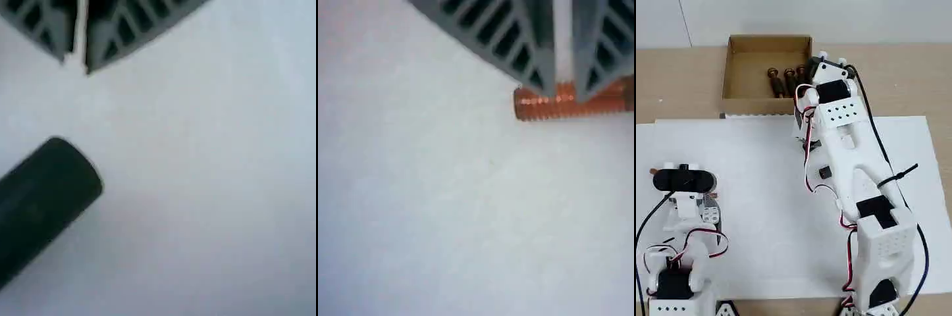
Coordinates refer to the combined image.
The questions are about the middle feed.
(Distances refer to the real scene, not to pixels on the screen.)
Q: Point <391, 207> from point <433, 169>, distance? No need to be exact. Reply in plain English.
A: The actual distance between point <391, 207> and point <433, 169> is close to 3 centimetres.
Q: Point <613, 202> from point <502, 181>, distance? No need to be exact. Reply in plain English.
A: The actual distance between point <613, 202> and point <502, 181> is close to 7 centimetres.
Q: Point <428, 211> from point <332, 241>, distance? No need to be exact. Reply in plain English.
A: The actual distance between point <428, 211> and point <332, 241> is close to 6 centimetres.
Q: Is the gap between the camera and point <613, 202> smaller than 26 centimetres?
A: yes
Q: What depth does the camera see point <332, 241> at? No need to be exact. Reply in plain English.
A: Measured from the camera, point <332, 241> is 17 centimetres away.
